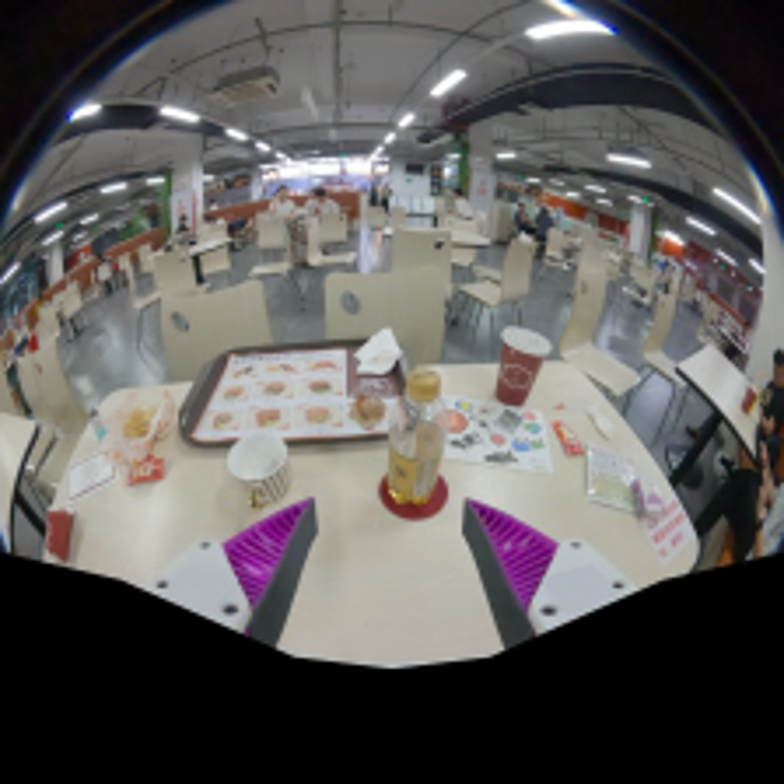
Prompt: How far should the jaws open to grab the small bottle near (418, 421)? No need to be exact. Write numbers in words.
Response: Six centimetres.

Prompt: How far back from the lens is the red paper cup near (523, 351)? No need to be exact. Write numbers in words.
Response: Forty-six centimetres.

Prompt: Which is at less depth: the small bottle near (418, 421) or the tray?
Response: The small bottle.

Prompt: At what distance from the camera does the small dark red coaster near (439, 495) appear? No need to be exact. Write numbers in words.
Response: Thirty-eight centimetres.

